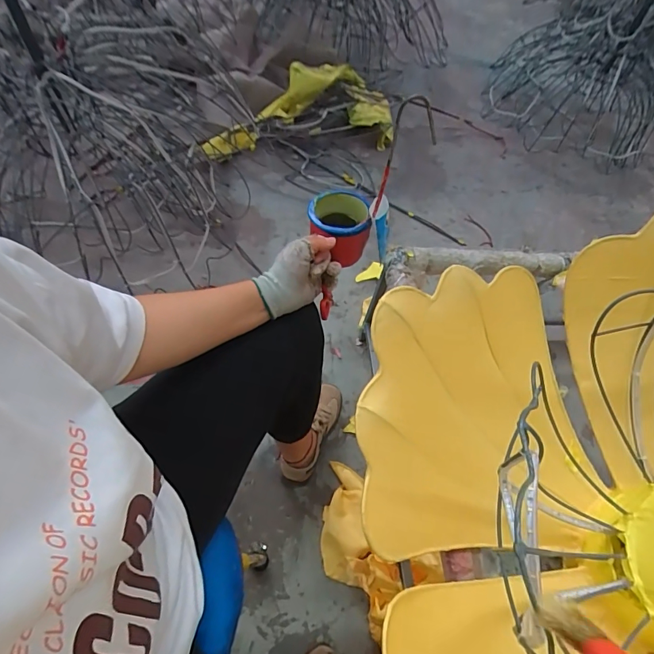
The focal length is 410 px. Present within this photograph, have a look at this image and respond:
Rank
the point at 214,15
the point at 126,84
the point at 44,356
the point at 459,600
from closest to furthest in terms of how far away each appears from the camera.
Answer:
the point at 44,356
the point at 459,600
the point at 126,84
the point at 214,15

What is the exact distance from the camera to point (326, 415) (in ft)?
2.938

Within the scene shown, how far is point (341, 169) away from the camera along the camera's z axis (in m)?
1.375

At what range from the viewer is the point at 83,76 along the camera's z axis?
0.900 m

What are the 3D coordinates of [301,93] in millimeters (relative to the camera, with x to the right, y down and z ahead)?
(-83, -757, 1323)

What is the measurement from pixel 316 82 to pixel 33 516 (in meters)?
1.382

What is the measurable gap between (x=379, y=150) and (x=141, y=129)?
78.3cm

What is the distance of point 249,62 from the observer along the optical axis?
1444mm

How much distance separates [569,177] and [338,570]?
4.948 feet

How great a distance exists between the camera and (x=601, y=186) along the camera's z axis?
59.12 inches

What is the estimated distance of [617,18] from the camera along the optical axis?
123.9 cm

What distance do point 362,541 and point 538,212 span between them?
1253mm

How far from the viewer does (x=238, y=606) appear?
525 millimetres

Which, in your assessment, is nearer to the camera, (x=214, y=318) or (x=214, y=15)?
(x=214, y=318)

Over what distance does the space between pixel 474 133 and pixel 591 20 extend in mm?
428

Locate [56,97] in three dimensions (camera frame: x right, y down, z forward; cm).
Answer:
(-61.2, -52.0, 92.4)

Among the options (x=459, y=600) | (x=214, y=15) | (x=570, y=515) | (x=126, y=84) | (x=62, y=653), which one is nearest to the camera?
(x=62, y=653)

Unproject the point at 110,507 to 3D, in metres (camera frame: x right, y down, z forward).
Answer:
(-0.133, 0.111, 0.251)

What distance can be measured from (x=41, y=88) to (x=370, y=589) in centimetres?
125.4

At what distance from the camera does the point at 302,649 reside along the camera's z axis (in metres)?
0.753

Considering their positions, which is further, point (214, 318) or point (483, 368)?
point (483, 368)

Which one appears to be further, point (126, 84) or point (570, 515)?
point (126, 84)

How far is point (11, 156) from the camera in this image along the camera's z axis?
975mm
